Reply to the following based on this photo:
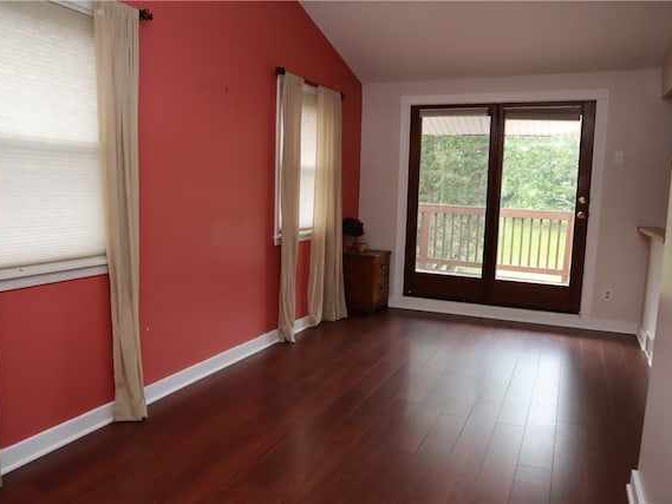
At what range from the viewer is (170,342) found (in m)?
3.13

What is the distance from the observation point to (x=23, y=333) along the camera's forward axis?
7.43 feet

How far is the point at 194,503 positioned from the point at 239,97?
2.45 m

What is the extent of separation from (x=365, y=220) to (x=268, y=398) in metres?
2.85

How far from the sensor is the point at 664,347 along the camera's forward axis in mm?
2020

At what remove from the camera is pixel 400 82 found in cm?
530

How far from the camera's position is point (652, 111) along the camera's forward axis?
4.52 metres

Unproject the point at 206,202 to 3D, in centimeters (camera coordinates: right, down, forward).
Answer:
(-78, -30, 332)

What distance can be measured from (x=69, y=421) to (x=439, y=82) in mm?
4172

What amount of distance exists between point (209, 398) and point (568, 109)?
381 cm

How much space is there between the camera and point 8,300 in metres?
2.20

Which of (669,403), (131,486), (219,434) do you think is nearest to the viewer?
(669,403)

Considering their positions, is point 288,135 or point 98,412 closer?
point 98,412

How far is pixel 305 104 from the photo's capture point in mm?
4394

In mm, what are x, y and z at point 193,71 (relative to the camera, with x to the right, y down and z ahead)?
(-809, -1022, 3119)

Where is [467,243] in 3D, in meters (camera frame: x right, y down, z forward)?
(1.24, -0.08, 5.30)

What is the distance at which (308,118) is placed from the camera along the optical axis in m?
4.45

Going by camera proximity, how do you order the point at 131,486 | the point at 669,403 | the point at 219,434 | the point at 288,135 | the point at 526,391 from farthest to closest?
the point at 288,135 > the point at 526,391 > the point at 219,434 > the point at 131,486 > the point at 669,403

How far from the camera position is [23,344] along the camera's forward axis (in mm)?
2268

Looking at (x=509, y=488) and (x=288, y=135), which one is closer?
(x=509, y=488)

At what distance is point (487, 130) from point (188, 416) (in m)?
3.67

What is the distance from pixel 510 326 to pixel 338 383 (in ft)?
7.11

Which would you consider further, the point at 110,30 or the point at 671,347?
the point at 110,30
